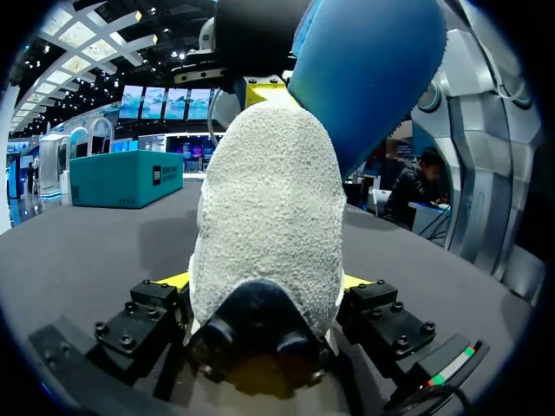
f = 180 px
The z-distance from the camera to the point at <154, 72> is 144.4 inches.
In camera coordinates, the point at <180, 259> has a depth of 7.3 inches.
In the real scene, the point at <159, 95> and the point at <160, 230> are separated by 240.7 inches, point to point.
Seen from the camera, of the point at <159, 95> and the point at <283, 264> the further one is the point at <159, 95>.
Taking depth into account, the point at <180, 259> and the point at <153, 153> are 14.3 inches apart.
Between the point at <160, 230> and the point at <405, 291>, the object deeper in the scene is the point at <160, 230>.
